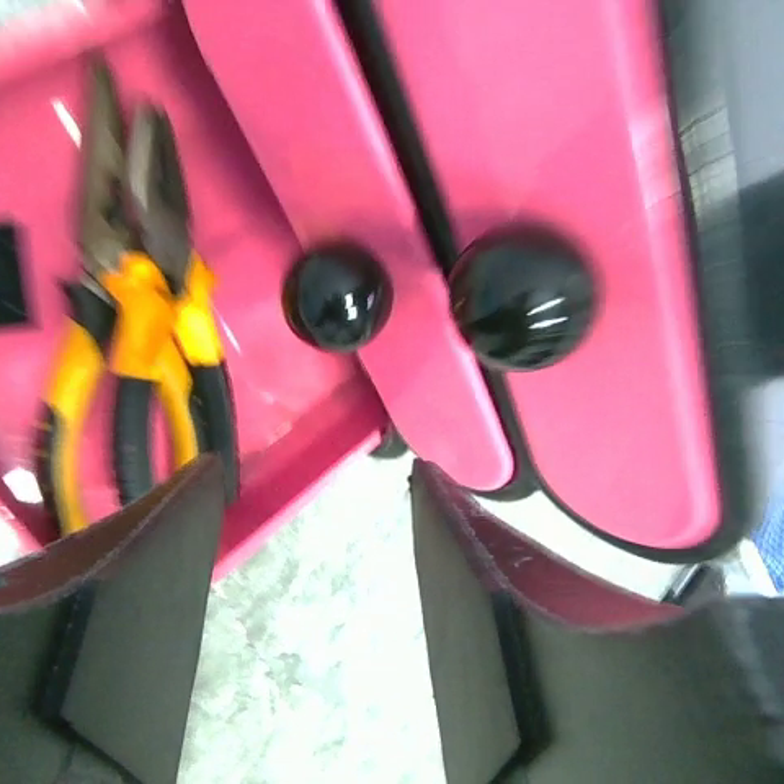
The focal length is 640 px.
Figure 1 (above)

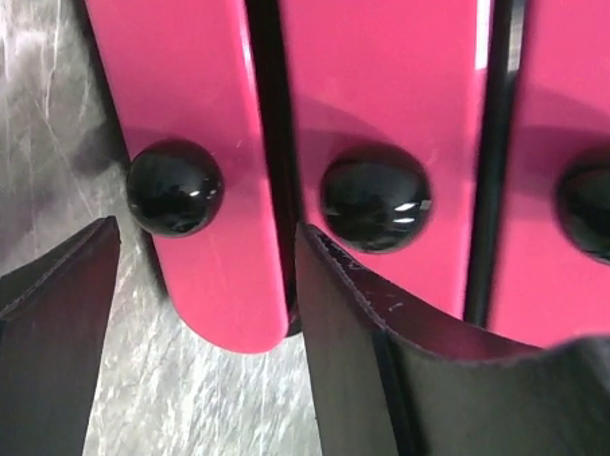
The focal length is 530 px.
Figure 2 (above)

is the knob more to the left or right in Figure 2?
left
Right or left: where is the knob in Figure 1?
right
